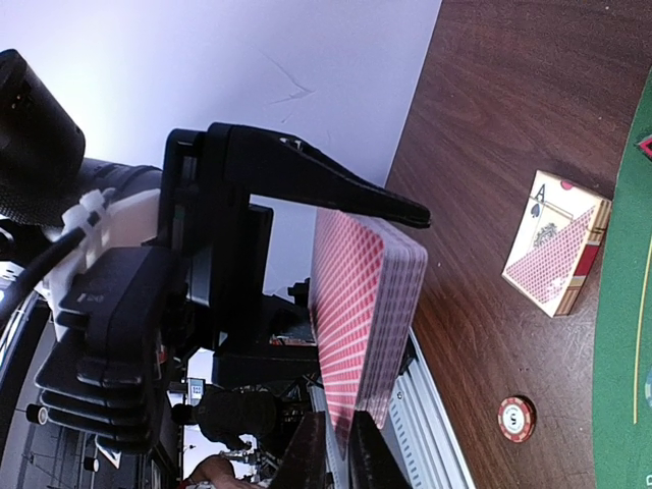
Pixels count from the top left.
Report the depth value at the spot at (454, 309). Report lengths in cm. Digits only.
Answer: 35.4
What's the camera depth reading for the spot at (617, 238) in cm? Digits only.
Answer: 17.2
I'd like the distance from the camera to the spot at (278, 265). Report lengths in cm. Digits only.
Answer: 70.0
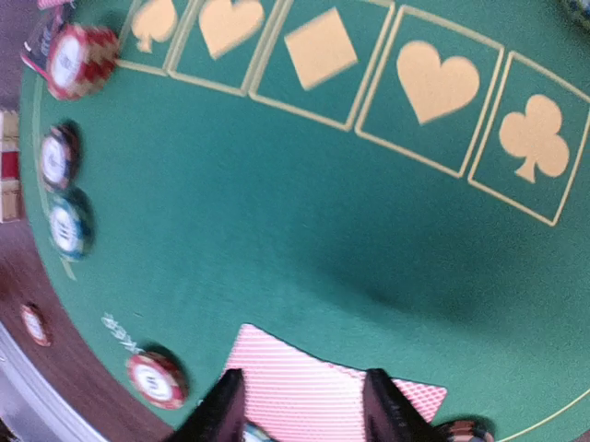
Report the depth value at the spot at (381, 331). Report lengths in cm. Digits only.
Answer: 12.1
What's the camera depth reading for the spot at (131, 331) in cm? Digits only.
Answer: 16.3
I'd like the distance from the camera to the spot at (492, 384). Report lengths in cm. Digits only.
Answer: 11.0
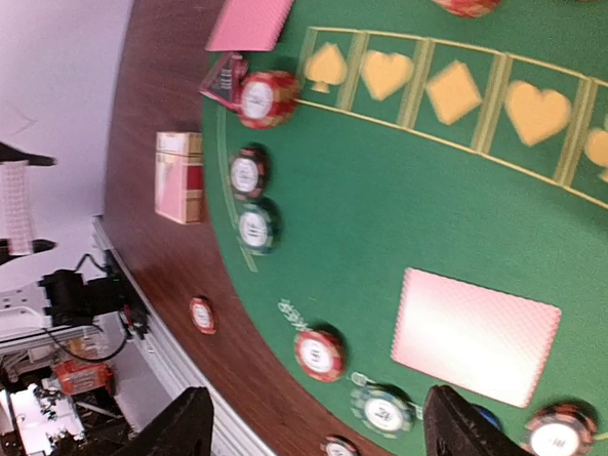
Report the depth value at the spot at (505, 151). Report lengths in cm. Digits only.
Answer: 14.8
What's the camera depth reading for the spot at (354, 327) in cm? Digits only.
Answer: 22.6
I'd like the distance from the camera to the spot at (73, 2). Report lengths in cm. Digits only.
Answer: 42.1
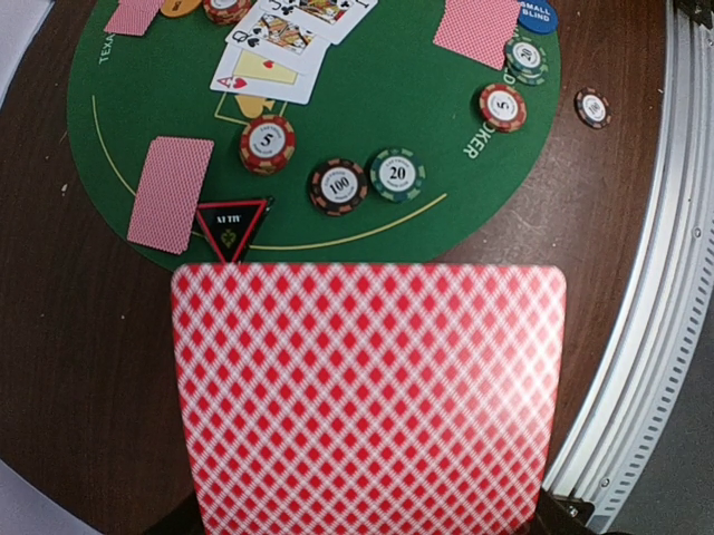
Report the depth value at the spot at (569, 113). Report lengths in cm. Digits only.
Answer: 28.1
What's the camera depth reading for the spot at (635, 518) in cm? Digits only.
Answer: 29.8
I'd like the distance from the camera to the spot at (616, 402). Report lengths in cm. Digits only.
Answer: 29.3
